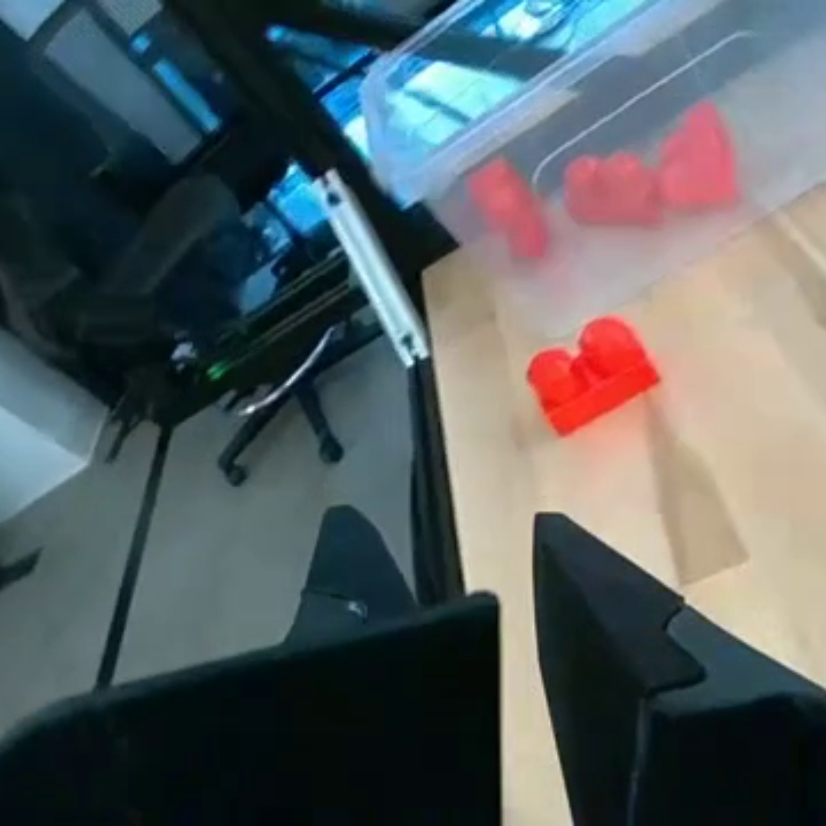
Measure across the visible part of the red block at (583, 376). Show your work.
Real size ≈ 5.9 cm
Opposite edges: (540, 402), (639, 344)
Apparent size = sqrt((639 - 540)^2 + (402 - 344)^2) = 115 px
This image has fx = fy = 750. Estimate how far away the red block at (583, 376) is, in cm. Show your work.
Depth = focal length * real size / apparent size = 750 * 5.9 / 115 = 38.5 cm
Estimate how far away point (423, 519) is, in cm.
42.8
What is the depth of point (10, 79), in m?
2.136
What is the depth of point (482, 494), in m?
0.415
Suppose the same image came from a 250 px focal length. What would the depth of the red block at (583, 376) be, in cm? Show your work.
Depth = focal length * real size / apparent size = 250 * 5.9 / 115 = 12.8 cm
